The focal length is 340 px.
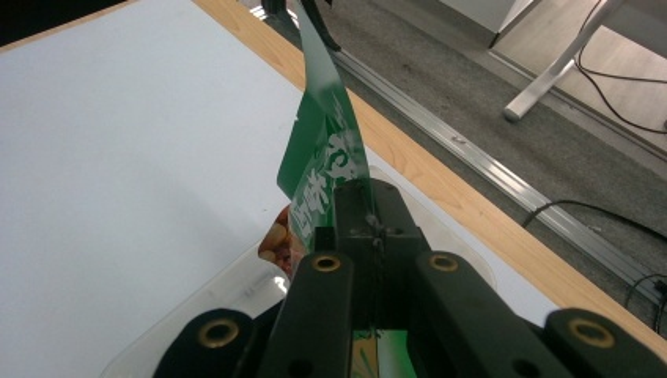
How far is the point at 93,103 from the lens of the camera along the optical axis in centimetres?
36.8

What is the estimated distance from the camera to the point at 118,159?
1.114 ft

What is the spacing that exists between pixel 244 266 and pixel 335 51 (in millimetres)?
1257

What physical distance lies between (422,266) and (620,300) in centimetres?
128.6

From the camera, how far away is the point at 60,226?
0.991 ft

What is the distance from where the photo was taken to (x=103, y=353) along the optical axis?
0.26 m

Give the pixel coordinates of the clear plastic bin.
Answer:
(228,290)

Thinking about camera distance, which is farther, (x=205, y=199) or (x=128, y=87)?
(x=128, y=87)

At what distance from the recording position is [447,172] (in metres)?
0.39

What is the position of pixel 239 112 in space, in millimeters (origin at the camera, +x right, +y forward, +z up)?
(-103, 383, 87)

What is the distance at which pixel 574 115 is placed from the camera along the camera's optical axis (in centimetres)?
133.4

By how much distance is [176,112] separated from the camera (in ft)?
1.23

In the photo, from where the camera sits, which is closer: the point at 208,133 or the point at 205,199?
the point at 205,199

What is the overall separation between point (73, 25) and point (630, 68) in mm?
1997

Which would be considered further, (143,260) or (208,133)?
(208,133)

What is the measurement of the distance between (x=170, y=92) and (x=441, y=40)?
1370 mm

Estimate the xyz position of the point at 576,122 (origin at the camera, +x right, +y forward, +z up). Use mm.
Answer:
(950, 1317, 263)

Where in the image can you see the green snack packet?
[321,158]

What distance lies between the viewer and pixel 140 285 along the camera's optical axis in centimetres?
28.4
